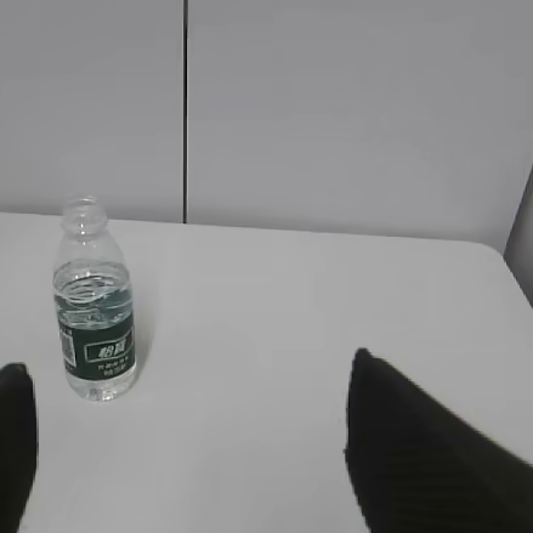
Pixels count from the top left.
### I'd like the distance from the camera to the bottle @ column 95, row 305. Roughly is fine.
About 45cm.

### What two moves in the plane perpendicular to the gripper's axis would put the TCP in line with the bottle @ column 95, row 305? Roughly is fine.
7cm left and 14cm down.

